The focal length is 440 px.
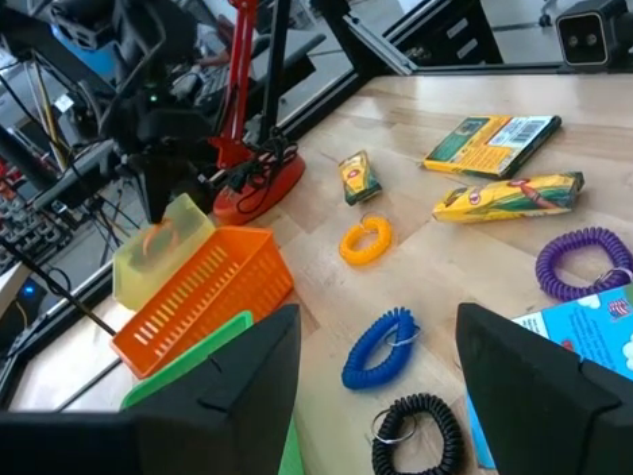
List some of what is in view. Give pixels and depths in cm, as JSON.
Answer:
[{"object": "blue coil", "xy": [383, 346], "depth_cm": 27.9}, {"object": "yellow coil", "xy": [366, 239], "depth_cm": 38.5}, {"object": "purple coil", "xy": [586, 261], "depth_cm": 23.5}, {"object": "black coil", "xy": [415, 431], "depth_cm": 22.2}]

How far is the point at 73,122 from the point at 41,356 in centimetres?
41.6

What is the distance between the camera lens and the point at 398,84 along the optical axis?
643mm

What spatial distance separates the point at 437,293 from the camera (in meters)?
0.29

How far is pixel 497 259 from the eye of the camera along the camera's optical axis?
0.908 feet

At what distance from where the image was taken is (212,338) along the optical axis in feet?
0.99

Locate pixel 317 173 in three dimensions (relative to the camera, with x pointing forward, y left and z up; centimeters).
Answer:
(57.0, -0.3, 8.3)

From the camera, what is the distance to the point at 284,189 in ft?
1.89

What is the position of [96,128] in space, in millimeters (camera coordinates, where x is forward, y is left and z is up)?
(462, 225, 112)

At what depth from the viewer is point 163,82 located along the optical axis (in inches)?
19.06

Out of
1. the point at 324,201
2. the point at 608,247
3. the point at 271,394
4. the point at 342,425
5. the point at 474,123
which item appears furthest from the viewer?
the point at 324,201

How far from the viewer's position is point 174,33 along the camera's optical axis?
44.5 cm

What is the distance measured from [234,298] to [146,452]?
1.063 feet

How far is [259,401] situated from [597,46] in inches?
15.95

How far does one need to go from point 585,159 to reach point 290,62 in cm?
84.6

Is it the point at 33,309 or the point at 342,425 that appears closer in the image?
the point at 342,425

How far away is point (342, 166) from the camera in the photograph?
1.580ft

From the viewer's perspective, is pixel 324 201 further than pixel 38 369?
No
